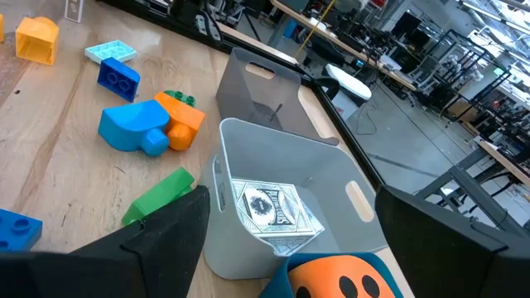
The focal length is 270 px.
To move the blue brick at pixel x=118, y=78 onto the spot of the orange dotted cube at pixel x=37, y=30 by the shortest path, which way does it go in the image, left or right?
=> Left
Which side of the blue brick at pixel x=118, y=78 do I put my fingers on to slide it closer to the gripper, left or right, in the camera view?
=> Left
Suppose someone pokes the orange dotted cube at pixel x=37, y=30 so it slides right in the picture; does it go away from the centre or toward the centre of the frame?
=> Toward the centre
